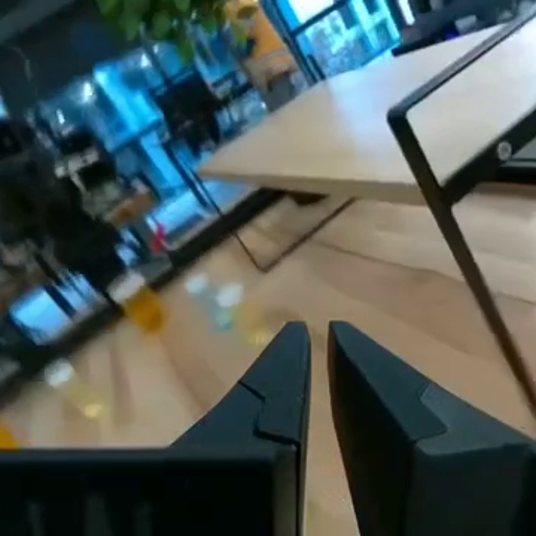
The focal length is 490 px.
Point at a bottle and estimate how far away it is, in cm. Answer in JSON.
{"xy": [131, 292], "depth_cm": 60.8}
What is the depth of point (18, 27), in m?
3.010
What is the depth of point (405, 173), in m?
0.208
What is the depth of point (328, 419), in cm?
32.2
